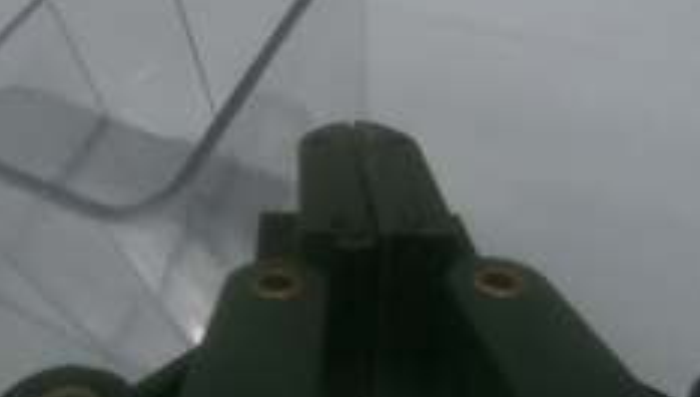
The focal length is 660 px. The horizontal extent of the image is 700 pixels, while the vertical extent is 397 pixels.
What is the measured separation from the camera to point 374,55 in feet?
0.649

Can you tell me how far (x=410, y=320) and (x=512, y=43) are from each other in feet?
0.453

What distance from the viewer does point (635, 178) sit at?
16.9 cm

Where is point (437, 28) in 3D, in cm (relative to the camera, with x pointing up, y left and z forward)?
(5.3, -2.7, 20.3)

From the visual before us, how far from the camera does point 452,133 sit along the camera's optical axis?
180mm

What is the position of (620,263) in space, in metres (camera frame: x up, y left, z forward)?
(-0.014, -0.061, 0.157)

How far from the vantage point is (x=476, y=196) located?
16.8 centimetres

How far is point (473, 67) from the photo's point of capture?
7.59 inches

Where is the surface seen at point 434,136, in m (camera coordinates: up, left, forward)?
(0.017, -0.022, 0.179)

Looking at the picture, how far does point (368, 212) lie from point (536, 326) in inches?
1.03

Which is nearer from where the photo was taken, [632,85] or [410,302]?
[410,302]

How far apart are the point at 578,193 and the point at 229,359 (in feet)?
0.420

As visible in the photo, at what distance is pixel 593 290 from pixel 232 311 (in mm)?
110

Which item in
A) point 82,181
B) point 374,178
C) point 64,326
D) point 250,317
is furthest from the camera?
point 82,181

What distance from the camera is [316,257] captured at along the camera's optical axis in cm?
7.9

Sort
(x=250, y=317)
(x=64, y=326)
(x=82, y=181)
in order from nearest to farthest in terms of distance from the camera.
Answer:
1. (x=250, y=317)
2. (x=64, y=326)
3. (x=82, y=181)

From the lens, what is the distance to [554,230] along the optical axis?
0.534 feet

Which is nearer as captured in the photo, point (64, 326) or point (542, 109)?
point (64, 326)

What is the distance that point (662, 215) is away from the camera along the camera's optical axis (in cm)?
16.3

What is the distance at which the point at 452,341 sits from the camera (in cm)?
7.2

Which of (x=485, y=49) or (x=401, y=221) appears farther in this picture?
(x=485, y=49)

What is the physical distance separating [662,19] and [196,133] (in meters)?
0.142

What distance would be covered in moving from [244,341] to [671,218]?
133 millimetres
